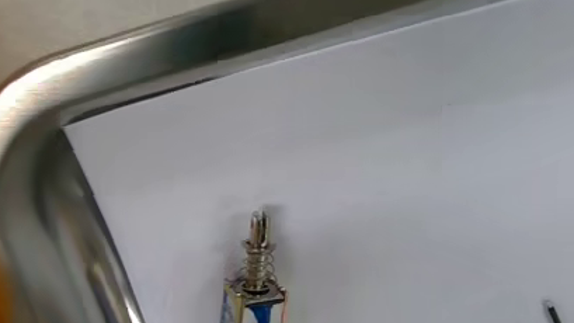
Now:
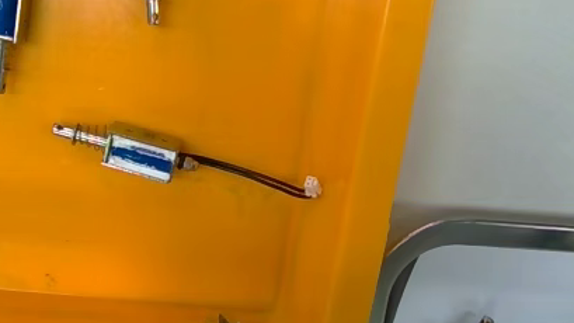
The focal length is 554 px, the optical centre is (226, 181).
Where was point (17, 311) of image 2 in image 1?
out of view
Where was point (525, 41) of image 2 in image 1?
out of view
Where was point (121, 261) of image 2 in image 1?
out of view
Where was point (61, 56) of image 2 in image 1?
out of view
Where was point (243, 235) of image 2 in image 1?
out of view
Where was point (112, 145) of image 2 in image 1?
out of view
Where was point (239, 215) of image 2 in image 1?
out of view
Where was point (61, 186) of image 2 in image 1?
out of view
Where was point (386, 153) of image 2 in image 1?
out of view
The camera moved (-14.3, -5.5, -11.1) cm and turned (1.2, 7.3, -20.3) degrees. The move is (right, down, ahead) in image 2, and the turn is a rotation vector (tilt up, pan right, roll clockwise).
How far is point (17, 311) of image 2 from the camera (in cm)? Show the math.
In image 1: out of view, so can't triangulate
Depth by eye ~ 24.8 cm
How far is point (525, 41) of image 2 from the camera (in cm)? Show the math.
In image 1: out of view, so can't triangulate
Depth by eye ~ 23.9 cm
